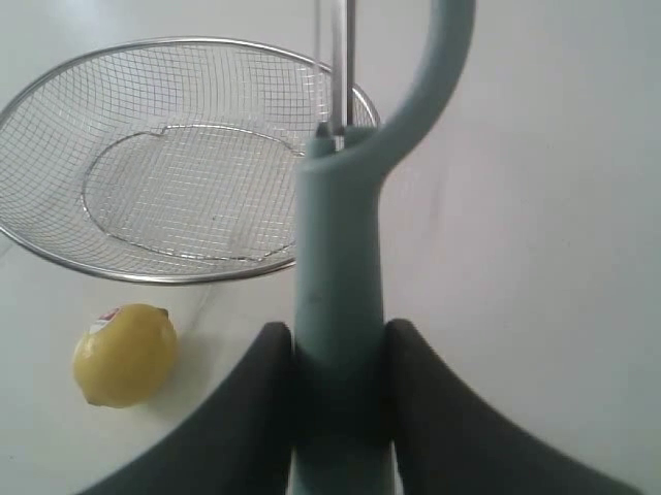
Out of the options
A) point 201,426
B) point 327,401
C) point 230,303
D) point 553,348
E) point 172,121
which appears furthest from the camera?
point 172,121

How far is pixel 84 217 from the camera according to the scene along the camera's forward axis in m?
0.429

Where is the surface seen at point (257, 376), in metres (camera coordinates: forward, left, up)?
(0.092, 0.013, -0.027)

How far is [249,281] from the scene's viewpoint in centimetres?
37.8

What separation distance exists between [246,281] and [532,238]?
21.0 centimetres

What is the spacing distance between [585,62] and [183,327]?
1.307ft

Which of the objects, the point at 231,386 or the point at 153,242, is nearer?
the point at 231,386

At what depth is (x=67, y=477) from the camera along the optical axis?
32.1cm

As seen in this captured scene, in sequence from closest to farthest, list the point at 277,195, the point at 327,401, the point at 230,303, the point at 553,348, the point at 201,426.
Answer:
the point at 201,426 < the point at 327,401 < the point at 553,348 < the point at 230,303 < the point at 277,195

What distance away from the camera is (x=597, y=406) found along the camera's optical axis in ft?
1.000

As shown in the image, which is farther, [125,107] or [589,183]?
[125,107]

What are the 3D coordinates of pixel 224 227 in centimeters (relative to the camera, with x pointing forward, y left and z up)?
(40.6, 8.3, 0.0)

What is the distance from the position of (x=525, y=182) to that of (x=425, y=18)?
0.208 metres

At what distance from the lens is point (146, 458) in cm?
6.9

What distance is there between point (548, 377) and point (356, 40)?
1.132ft

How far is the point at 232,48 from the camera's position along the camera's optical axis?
0.431 metres

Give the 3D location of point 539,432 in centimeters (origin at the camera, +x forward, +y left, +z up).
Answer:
(30.1, -12.3, -12.0)

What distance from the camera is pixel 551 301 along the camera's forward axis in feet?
1.123

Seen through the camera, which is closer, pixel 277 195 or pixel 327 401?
pixel 327 401

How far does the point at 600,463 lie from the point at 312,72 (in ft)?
1.068

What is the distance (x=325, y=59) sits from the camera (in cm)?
48.2

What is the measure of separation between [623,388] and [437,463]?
29.8 centimetres

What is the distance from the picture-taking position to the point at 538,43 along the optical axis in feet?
1.518
